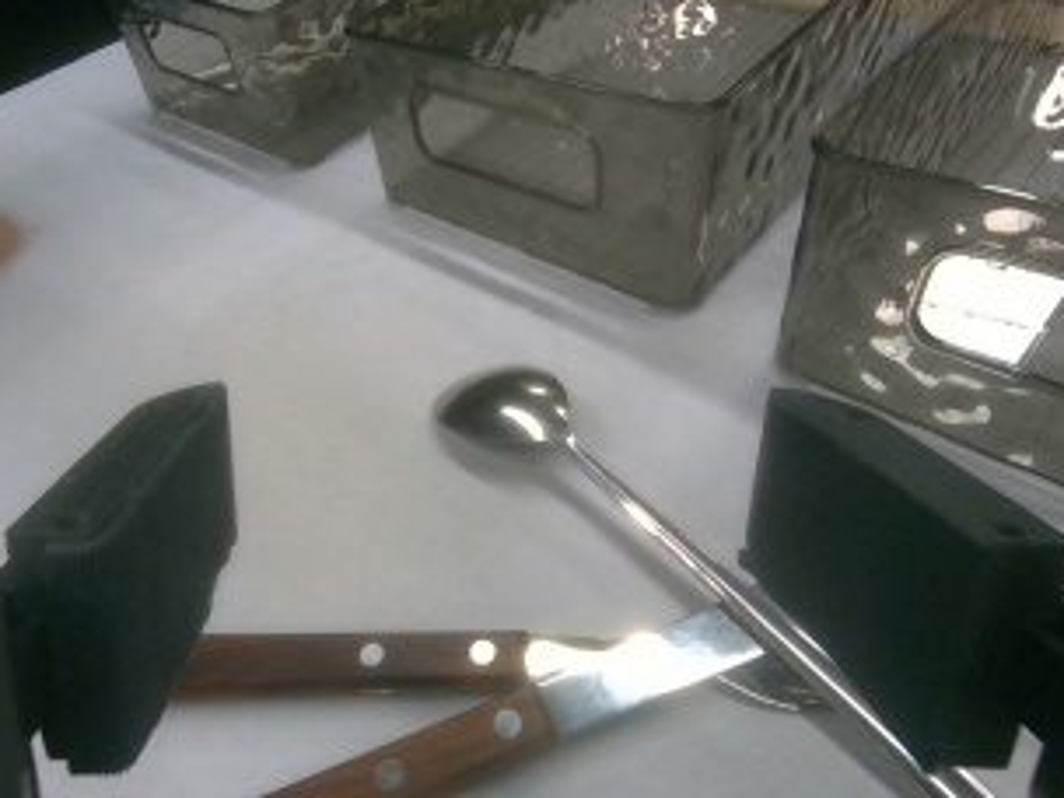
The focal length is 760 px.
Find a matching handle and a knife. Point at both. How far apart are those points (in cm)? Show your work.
Matching handle: at (239, 666), depth: about 18.5 cm
Knife: at (586, 684), depth: about 17.1 cm
Gap across the image: about 8.2 cm
Depth gap = 18.5 - 17.1 = 1.4 cm
Distance = sqrt(gap across the image^2 + depth gap^2) = sqrt(8.2^2 + 1.4^2) = 8.3 cm
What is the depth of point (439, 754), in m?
0.16
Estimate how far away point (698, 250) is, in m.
0.24
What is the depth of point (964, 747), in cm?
7.3
